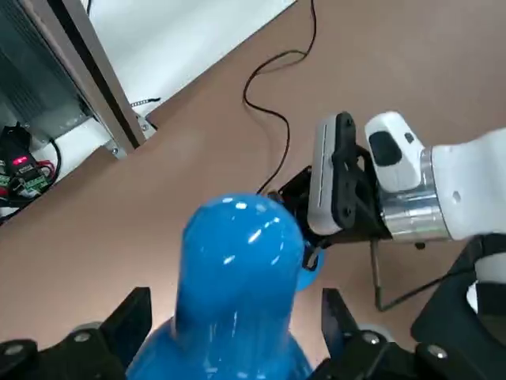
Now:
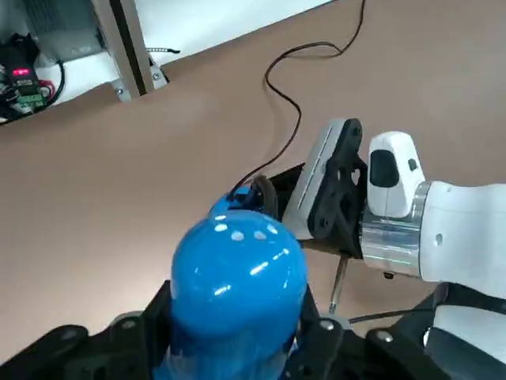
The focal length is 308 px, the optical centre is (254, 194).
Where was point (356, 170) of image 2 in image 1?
[360, 157]
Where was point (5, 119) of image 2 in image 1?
[17, 208]
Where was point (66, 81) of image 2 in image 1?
[62, 156]
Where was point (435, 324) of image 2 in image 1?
[479, 280]
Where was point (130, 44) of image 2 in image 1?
[115, 104]
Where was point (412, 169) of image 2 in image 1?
[410, 141]
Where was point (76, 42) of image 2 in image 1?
[62, 118]
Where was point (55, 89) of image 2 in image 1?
[54, 166]
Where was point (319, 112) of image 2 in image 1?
[303, 116]
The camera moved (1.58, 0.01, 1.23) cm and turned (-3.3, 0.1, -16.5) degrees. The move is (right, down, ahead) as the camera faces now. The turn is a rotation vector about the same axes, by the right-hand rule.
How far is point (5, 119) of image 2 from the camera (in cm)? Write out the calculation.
Same point in image 1: (17, 208)
Lens distortion: small
With the camera's turn undone = (17, 208) rotated by (3.3, -0.1, 16.5) degrees = (23, 122)
Shift in x = 23 - 5 = 18 px
Pixels from centre = 23 - 254 = -231 px
Depth = (focal length * move right - pixels from centre * move ahead) / shift = (308 * 1.58 - (-231) * 1.23) / 18 = (486.64 - (-284.13)) / 18 = 770.77 / 18 = 42.8 cm
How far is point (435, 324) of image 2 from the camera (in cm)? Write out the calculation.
Same point in image 1: (479, 280)
Lens distortion: small
With the camera's turn undone = (479, 280) rotated by (3.3, -0.1, 16.5) degrees = (443, 320)
Shift in x = 443 - 435 = 8 px, too small to triangulate
Depth ≈ 28.6 cm
